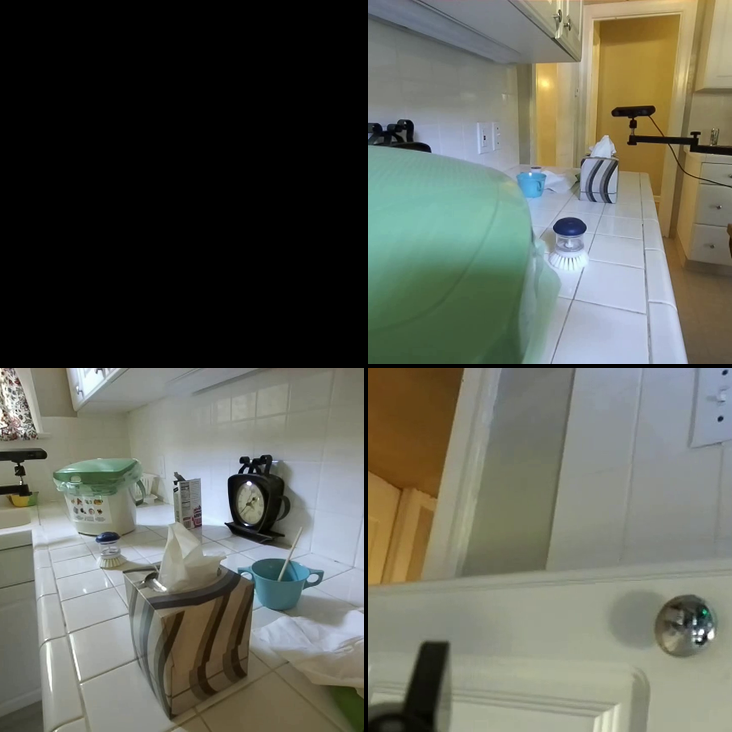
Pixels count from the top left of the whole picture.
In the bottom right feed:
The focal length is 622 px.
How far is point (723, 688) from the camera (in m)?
0.277
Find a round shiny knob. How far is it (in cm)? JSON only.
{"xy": [686, 624], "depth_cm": 28.9}
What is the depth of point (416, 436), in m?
3.067
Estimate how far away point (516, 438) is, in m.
0.912
